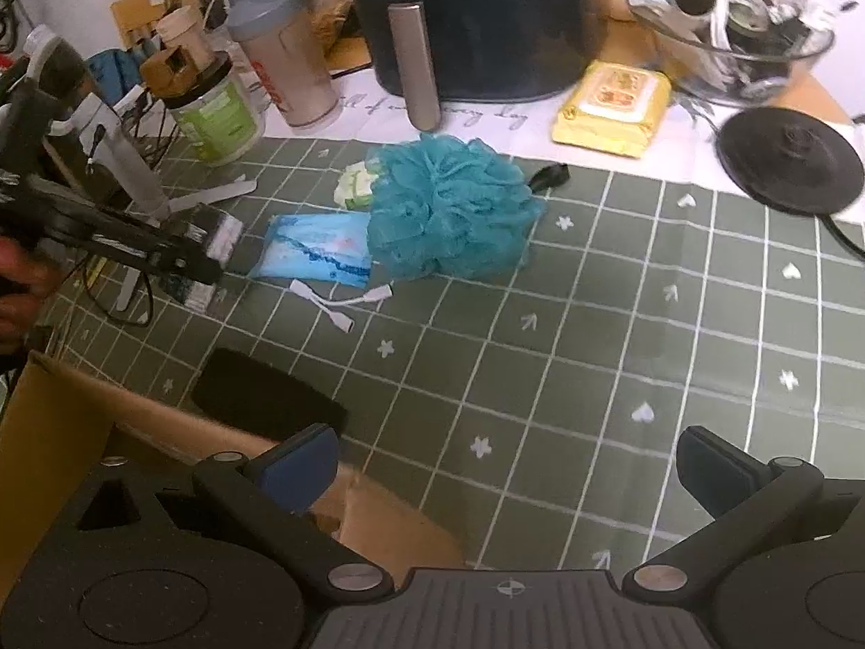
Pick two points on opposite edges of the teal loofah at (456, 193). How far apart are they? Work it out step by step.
True size: about 10.0 cm
Edge pixels: (456, 138), (456, 277)
Size in pixels = 277 - 138 = 139 px
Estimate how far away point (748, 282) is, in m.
0.373
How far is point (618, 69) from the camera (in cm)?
49.3
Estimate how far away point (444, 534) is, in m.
0.279
